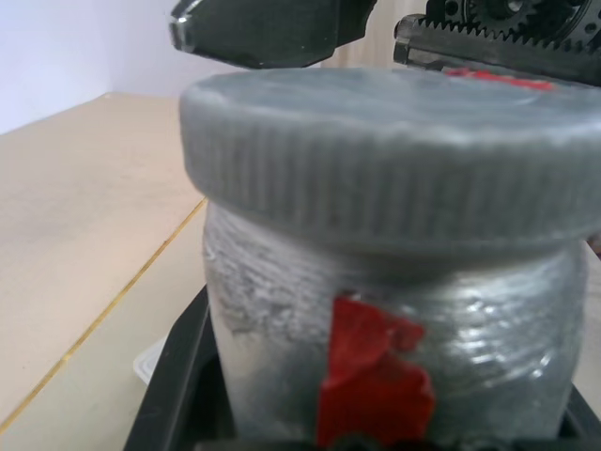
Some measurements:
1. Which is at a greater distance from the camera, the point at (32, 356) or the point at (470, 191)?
point at (32, 356)
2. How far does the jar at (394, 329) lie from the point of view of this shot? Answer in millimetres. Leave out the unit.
59
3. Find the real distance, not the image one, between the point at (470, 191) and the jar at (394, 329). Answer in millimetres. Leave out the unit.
24
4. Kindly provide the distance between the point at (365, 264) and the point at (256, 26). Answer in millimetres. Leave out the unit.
51
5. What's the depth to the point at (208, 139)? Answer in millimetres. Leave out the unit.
64
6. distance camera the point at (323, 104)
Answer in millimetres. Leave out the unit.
62
